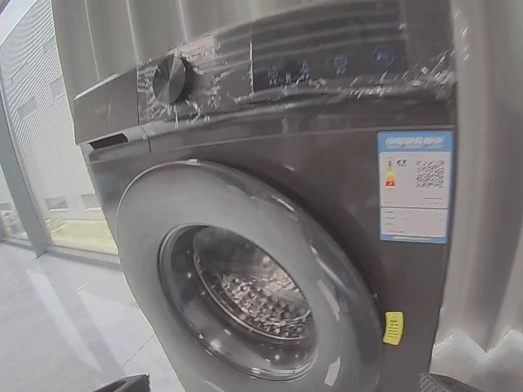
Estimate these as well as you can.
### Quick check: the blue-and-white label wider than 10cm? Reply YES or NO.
NO

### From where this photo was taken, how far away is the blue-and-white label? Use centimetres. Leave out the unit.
25.8

